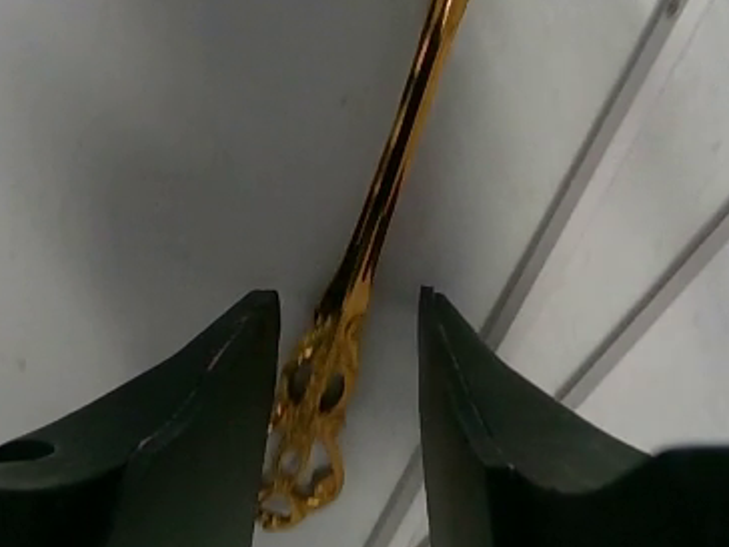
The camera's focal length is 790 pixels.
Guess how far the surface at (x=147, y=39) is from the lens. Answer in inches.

5.1 in.

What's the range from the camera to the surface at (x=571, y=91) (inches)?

5.0 in.

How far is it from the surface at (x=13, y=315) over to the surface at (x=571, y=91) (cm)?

12.0 cm.

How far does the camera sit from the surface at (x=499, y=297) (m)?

0.152 m.

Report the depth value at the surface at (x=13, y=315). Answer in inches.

6.5 in.

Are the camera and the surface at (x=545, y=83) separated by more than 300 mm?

No.

